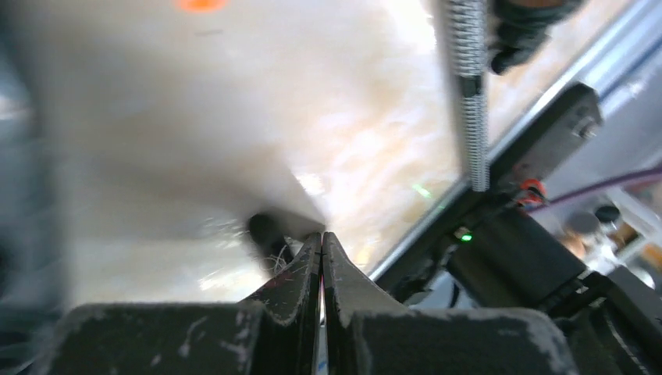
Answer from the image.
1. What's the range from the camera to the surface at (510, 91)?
0.147 meters
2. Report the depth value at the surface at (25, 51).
0.055 meters
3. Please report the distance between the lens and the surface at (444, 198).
0.194 meters
